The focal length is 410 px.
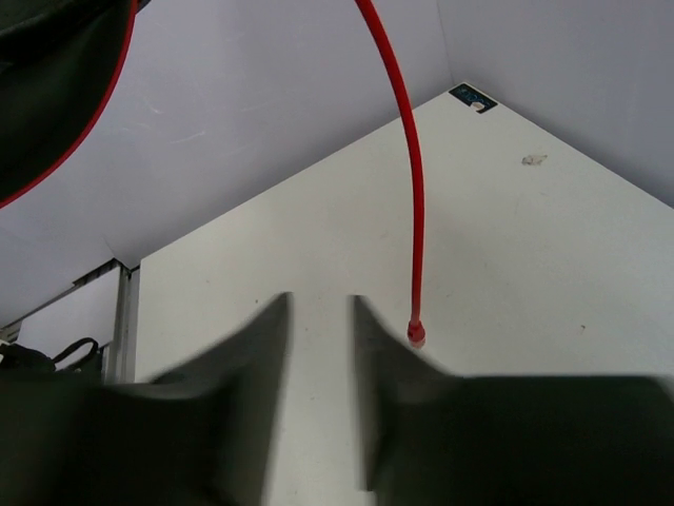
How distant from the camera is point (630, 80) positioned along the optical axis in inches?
17.20

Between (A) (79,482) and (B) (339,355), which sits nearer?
(A) (79,482)

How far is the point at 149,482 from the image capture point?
4.2cm

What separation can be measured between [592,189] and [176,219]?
68.8 cm

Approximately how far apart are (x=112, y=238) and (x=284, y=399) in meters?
0.511

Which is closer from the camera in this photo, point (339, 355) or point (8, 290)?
point (339, 355)

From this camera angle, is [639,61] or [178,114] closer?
[639,61]

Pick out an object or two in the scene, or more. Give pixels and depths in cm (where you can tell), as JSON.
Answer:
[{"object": "small plug", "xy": [416, 333], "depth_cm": 46.6}, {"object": "cord", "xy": [418, 192]}]

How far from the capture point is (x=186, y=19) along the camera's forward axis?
1.948 feet

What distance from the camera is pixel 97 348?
65.9 cm

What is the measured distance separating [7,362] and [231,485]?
569mm

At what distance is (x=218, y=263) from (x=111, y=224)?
23.9cm

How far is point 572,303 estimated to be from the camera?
0.425m

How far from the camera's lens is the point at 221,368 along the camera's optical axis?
0.082 metres

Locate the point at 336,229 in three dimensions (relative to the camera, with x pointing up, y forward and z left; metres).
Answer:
(0.046, 0.633, 0.001)

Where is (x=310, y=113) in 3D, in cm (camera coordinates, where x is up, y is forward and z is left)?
(26.3, 74.3, 4.9)

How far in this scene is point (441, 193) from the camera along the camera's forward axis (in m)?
0.598

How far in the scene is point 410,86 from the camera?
77.1cm
